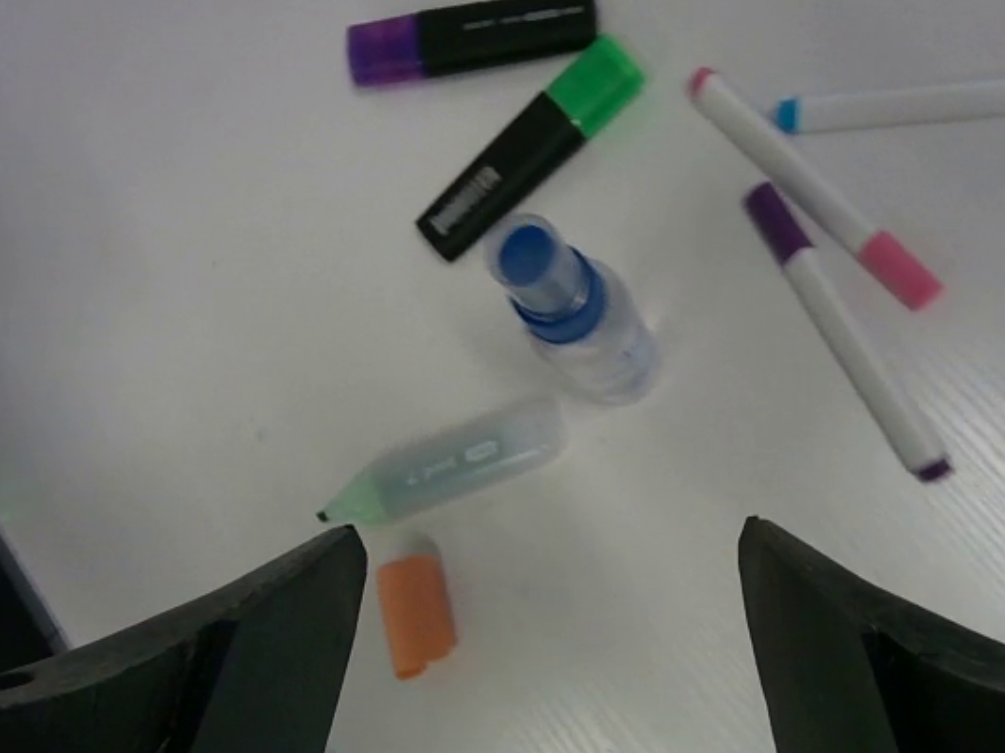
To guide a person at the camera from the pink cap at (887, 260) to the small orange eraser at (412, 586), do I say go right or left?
left
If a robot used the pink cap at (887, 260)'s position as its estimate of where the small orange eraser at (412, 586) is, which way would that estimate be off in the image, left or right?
right
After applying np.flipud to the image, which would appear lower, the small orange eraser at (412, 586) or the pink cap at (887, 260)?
the pink cap
